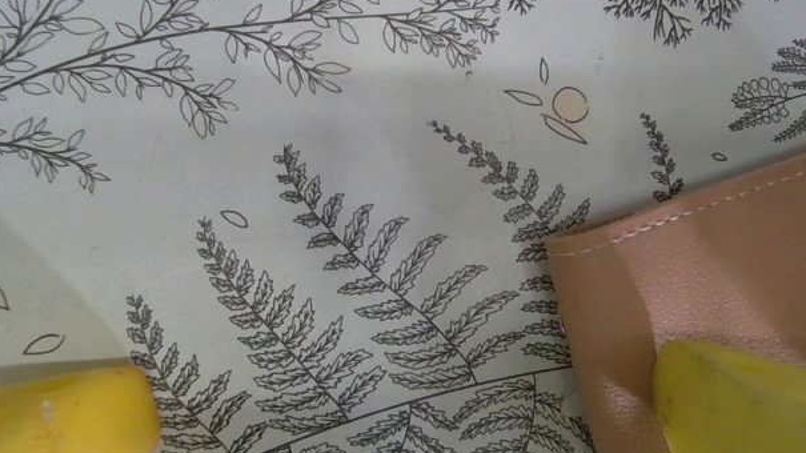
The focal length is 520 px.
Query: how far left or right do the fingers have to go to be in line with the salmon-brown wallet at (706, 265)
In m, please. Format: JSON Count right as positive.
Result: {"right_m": 0.056}
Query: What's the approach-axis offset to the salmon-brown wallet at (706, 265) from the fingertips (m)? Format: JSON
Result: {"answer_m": 0.007}
